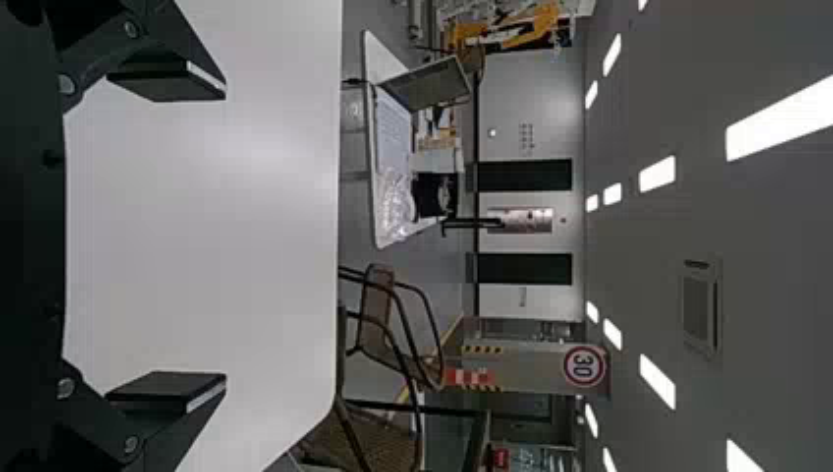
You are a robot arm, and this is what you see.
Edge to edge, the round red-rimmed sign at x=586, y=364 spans 433 mm.
